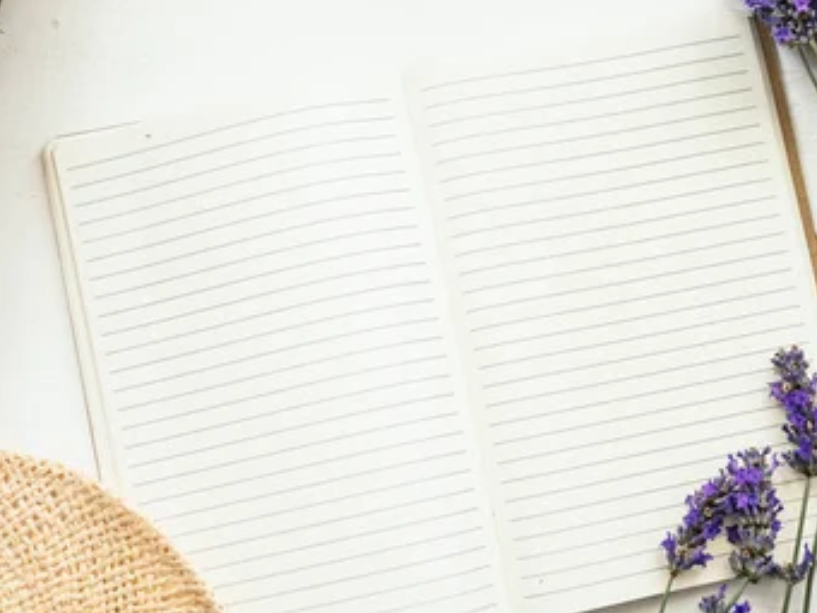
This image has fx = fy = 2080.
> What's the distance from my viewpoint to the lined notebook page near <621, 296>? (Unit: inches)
32.0
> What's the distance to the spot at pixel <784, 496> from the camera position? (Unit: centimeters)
81.4
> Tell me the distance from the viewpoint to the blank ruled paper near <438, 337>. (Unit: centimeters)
80.3
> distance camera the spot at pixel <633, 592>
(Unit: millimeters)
807
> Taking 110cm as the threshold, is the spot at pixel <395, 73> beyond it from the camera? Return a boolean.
False
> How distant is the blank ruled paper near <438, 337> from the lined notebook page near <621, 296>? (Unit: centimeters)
7.4
